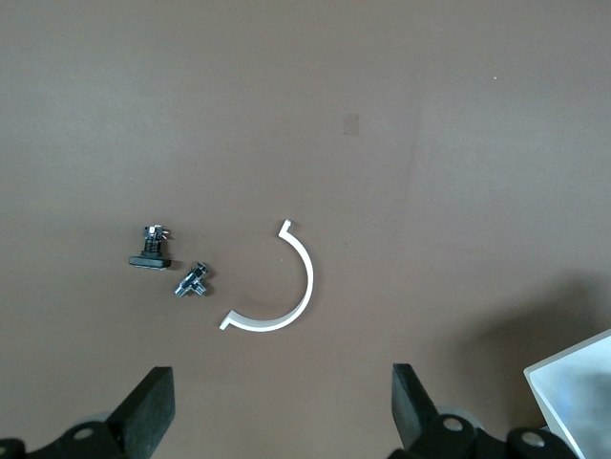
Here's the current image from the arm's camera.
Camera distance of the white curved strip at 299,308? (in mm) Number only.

558

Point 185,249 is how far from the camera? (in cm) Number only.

56.4

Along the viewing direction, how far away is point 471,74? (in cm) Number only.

52.0

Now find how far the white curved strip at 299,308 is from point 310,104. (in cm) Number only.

29.9

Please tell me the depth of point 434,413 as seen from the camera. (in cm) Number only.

11.5

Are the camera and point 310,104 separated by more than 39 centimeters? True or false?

True.

